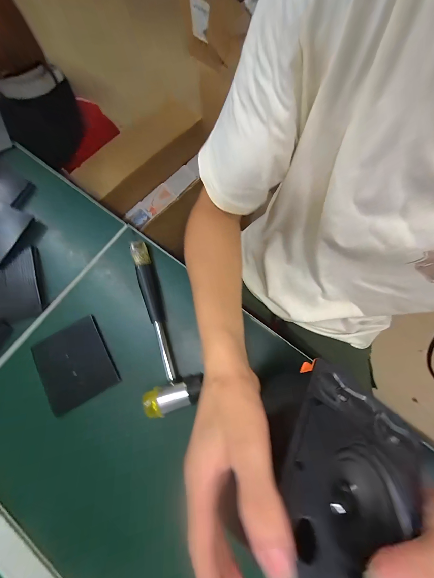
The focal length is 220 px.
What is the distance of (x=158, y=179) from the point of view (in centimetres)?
86.7

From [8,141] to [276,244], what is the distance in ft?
1.74

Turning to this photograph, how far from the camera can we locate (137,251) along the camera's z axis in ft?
1.12

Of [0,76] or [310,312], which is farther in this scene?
[0,76]

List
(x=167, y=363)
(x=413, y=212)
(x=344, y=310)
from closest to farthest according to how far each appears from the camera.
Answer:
(x=413, y=212) → (x=167, y=363) → (x=344, y=310)

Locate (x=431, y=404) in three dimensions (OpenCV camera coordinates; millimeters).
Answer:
(908, 491, 928)

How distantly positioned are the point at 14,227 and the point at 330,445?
509mm

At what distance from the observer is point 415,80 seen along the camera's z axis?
0.16 m

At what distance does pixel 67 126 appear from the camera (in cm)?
71.0

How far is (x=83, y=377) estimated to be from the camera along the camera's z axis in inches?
12.32

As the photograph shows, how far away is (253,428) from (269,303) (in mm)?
358

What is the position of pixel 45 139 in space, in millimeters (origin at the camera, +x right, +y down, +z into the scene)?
(-558, -490, 715)

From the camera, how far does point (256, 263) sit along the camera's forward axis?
1.565 feet

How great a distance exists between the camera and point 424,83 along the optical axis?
0.501ft

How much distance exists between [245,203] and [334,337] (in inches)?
14.75

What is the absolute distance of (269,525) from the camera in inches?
4.76

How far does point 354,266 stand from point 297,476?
0.31 meters

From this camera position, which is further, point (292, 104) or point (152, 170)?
point (152, 170)

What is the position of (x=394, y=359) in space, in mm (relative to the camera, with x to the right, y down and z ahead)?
(836, 334, 1031)

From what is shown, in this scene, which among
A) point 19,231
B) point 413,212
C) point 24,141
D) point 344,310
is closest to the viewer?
point 413,212

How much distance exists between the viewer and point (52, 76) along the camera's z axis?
0.60m

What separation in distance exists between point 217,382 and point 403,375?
3.980ft

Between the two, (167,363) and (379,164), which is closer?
(379,164)
